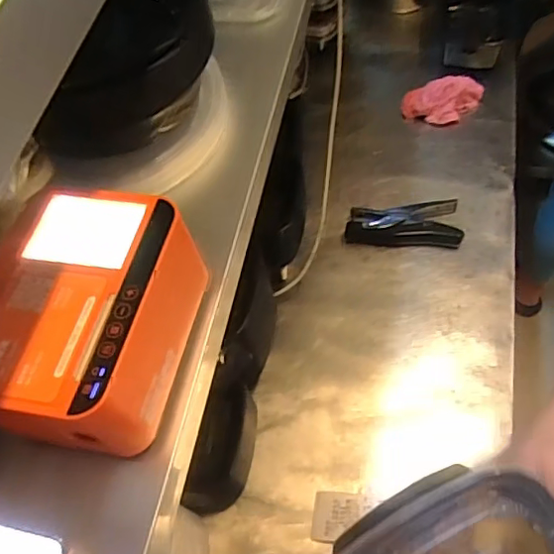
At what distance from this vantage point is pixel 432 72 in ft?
3.412

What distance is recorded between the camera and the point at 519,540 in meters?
0.270

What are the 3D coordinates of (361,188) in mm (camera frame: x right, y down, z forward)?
(138, -140, 927)

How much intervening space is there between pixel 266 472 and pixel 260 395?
99 millimetres

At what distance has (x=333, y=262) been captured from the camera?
84.9 cm

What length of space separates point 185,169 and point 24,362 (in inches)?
10.45

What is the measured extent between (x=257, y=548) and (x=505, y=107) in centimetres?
85.0

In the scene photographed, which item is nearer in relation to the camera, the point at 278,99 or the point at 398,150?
the point at 278,99

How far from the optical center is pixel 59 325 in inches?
14.99

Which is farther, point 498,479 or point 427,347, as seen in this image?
point 427,347

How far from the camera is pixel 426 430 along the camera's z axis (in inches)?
27.52

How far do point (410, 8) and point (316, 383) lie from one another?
2.707 ft

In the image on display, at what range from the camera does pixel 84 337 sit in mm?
373

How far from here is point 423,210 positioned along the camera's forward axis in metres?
0.866

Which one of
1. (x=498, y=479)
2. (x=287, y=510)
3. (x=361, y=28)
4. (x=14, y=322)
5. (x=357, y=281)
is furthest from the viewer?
(x=361, y=28)

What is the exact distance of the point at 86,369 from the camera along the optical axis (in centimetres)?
35.7

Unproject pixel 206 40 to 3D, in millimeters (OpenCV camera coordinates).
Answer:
(-62, -215, 552)

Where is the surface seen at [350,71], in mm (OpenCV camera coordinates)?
(140, -378, 1091)

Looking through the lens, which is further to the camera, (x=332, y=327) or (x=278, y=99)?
(x=332, y=327)

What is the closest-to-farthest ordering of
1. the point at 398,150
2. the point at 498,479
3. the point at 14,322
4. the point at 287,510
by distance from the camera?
the point at 498,479
the point at 14,322
the point at 287,510
the point at 398,150

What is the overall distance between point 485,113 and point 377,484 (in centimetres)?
72.3

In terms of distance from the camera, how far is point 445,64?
1054mm

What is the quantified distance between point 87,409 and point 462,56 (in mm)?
974
